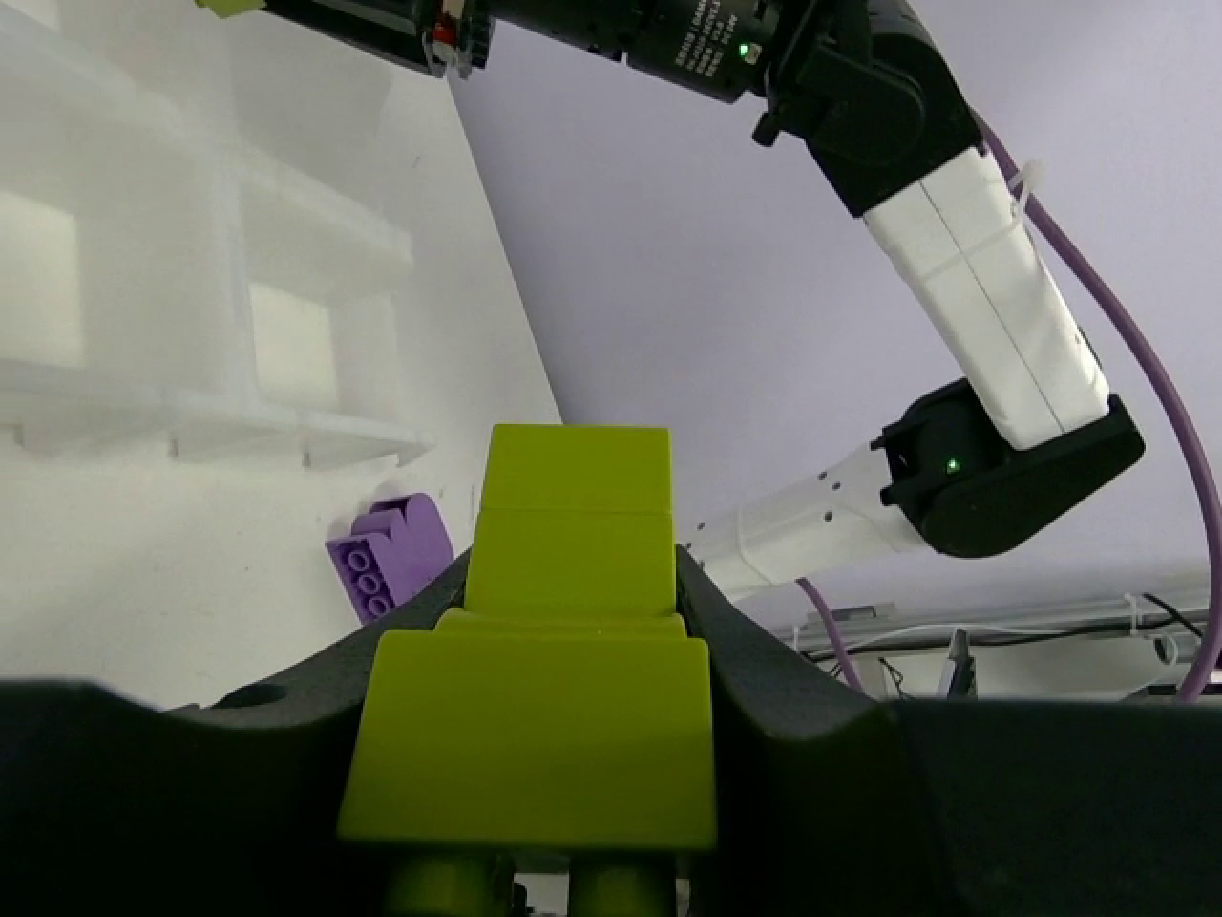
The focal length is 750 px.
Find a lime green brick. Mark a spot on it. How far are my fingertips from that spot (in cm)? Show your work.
Where the fingertips would meet: pixel (578, 552), depth ≈ 14.9 cm
Lime green brick: pixel (554, 744), depth ≈ 7.3 cm
Forward = object depth - fingertip depth = 7.3 - 14.9 = -7.6 cm
Right of the fingertips ≈ 0.1 cm
Down from the fingertips ≈ 1.0 cm
Total distance = √(forward² + right² + down²) = √((-7.6)² + 0.1² + 1.0²) = 7.7 cm
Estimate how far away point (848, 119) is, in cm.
28.2
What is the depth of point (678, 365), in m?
0.81
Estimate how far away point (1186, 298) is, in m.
0.66
